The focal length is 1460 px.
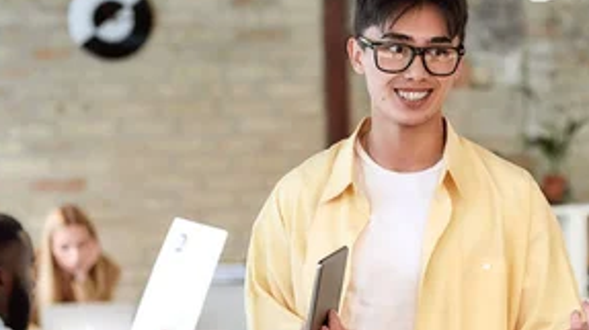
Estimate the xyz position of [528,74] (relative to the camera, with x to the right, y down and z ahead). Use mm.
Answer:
(1225, -476, 7636)

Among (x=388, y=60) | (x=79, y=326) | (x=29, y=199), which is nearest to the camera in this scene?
(x=388, y=60)

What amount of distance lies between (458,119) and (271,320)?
5.46 metres

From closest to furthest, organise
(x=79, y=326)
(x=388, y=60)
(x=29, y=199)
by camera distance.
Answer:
1. (x=388, y=60)
2. (x=79, y=326)
3. (x=29, y=199)

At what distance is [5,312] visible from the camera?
2.94 meters

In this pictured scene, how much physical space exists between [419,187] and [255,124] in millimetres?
5261

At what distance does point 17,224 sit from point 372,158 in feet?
3.36

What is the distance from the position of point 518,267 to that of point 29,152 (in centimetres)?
534

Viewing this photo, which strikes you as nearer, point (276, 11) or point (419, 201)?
point (419, 201)

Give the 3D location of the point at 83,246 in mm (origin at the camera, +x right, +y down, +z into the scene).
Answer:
(-731, 286, 5158)

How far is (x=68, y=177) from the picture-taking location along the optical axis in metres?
7.29

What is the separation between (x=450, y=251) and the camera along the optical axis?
83.9 inches

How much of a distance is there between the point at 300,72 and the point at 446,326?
5.39 metres

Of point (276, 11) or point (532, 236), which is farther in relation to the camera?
point (276, 11)

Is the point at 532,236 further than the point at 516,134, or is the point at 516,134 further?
the point at 516,134

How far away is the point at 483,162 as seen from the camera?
2.22 m

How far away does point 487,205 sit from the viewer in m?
2.18

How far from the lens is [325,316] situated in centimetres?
201

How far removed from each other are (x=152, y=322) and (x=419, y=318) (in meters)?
1.11

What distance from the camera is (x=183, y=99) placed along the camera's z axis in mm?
7376

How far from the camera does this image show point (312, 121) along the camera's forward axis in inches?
294

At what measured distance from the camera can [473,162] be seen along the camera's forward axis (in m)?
2.21

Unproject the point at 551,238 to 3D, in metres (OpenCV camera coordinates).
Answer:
(0.39, 0.11, 2.20)
